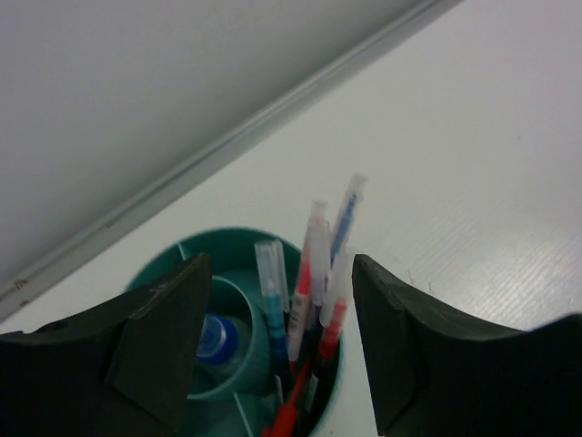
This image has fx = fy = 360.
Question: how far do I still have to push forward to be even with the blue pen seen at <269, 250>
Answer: ~2.7 centimetres.

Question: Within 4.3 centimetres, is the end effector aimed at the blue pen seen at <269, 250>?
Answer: Yep.

